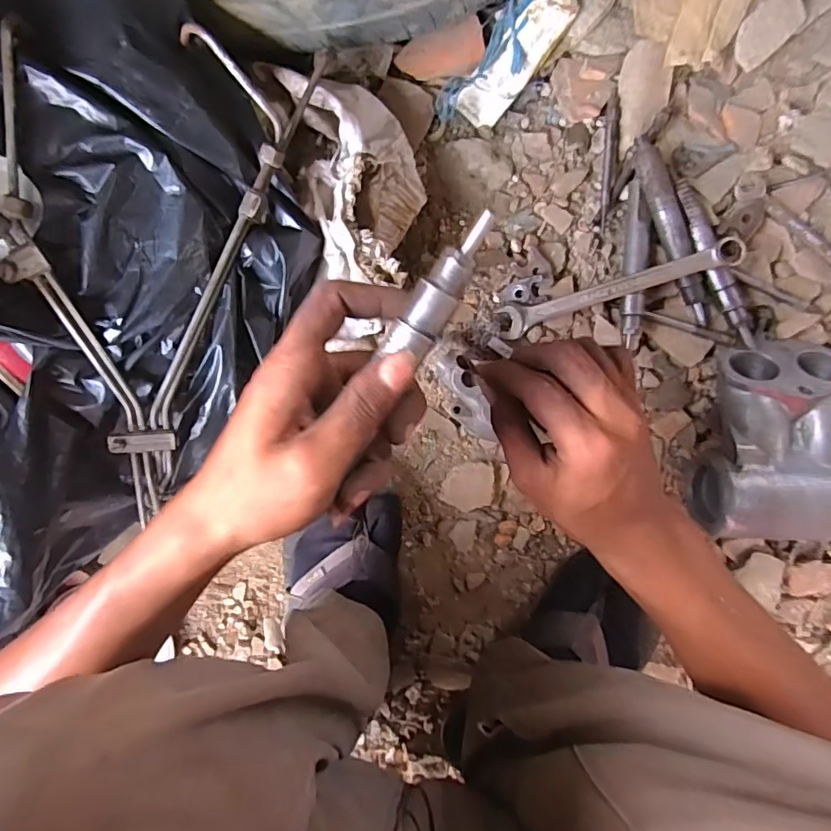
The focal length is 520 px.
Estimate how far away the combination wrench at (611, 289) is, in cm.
46.7
